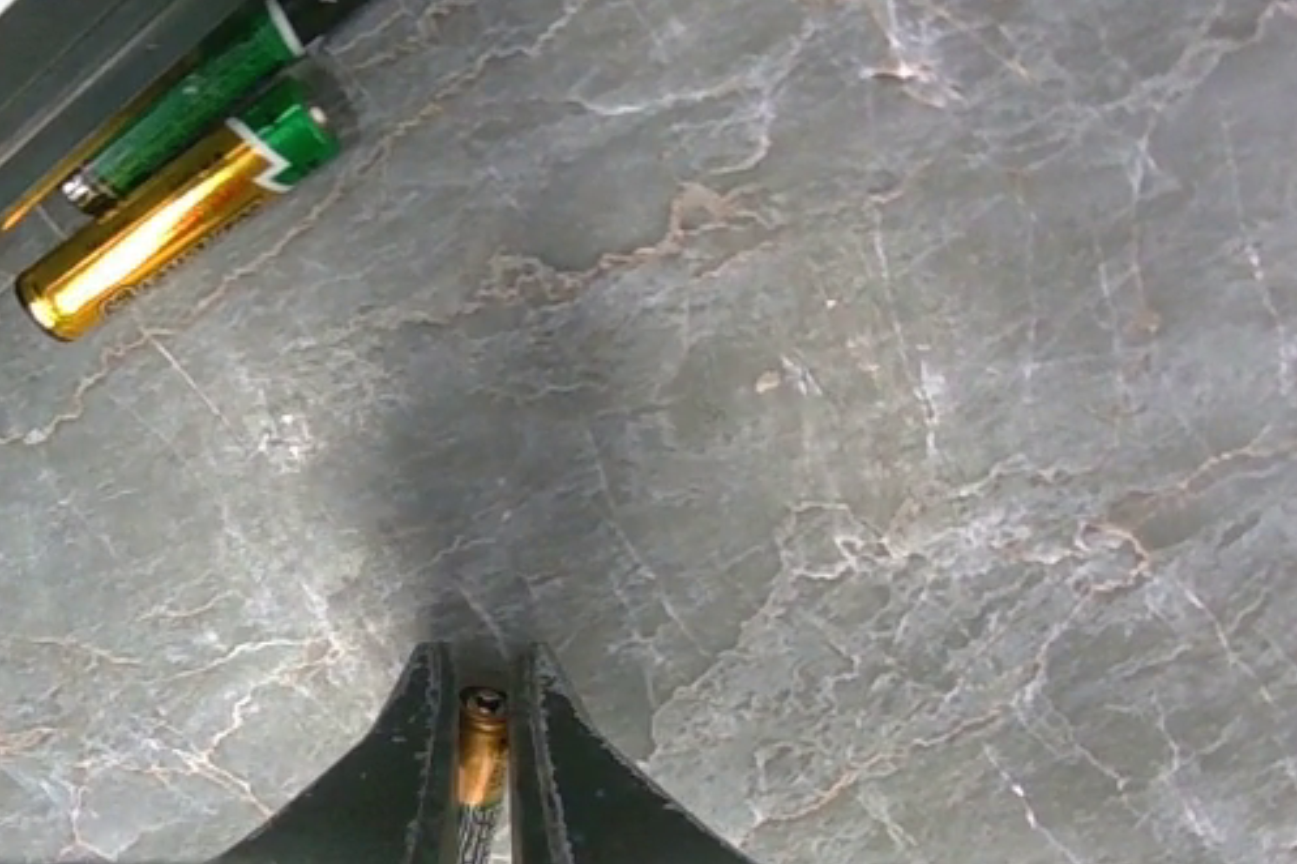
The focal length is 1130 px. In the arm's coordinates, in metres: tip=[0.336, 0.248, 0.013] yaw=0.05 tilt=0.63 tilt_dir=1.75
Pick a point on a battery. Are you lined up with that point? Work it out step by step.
Battery: at (272, 144)
Where the gripper would land if it went straight down: (491, 654)
Gap right in the image ≈ -0.023 m
Gap up in the image ≈ 0.065 m
Image right, in the arm's axes = (cos(yaw), sin(yaw)) = (cos(0.05), sin(0.05)) = (0.999, 0.050)
Image up, in the arm's axes = (-sin(yaw), cos(yaw)) = (-0.050, 0.999)
Move = gap right * image right + gap up * image up = -0.023 * (0.999, 0.050) + 0.065 * (-0.050, 0.999) = (-0.026, 0.064) m
New position = tip + move = (0.336, 0.248) + (-0.026, 0.064) = (0.310, 0.312) m
Length of the move = sqrt((-0.026)^2 + 0.064^2) = 0.069 m
Lined up (within 0.02 m)? 0.069 >= 0.02, so no
